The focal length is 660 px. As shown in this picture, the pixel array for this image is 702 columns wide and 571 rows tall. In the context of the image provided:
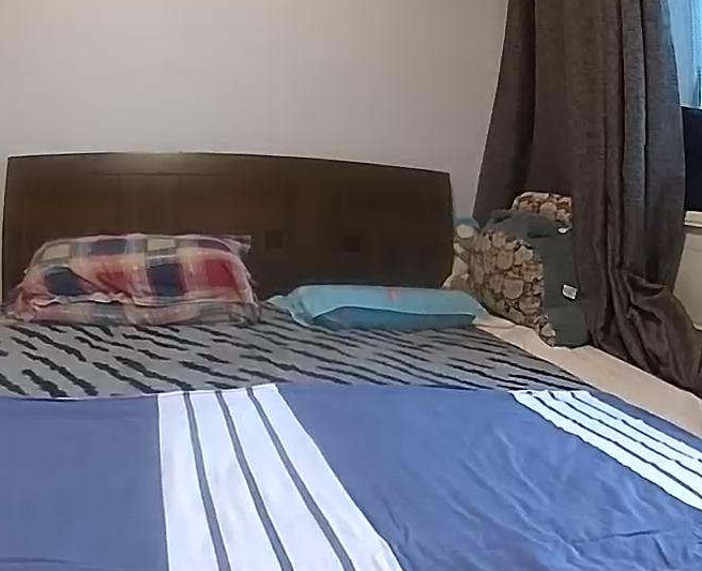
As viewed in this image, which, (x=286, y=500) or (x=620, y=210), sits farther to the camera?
(x=620, y=210)

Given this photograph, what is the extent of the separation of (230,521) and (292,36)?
6.219ft

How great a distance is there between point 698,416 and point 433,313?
81.4cm

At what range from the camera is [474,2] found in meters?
2.284

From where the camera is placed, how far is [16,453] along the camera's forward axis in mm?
726

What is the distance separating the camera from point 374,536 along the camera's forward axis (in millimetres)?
591

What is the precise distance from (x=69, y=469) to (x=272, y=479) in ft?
0.789

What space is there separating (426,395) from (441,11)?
1.660m

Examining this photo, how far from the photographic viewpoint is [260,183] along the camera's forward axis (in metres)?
2.125

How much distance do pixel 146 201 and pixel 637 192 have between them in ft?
4.743

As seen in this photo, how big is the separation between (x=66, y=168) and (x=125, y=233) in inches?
11.51

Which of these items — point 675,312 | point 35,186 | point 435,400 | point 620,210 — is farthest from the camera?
point 35,186

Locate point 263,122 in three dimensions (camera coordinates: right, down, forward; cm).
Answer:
(-27.4, -55.2, 216.2)

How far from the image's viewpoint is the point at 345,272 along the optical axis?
219.1 centimetres

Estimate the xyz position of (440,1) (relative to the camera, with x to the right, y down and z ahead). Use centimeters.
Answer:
(35.0, -105.1, 225.6)

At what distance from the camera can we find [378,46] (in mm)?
2229

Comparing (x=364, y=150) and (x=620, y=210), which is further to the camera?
(x=364, y=150)

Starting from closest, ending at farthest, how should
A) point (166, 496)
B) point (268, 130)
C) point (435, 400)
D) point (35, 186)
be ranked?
point (166, 496) → point (435, 400) → point (35, 186) → point (268, 130)

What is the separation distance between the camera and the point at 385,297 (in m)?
1.877

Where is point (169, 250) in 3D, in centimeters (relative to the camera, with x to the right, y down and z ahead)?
(-48.8, -10.6, 175.7)

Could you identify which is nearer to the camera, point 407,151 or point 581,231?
point 581,231

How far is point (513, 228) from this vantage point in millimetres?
2039

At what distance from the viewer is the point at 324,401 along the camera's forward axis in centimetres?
105.3
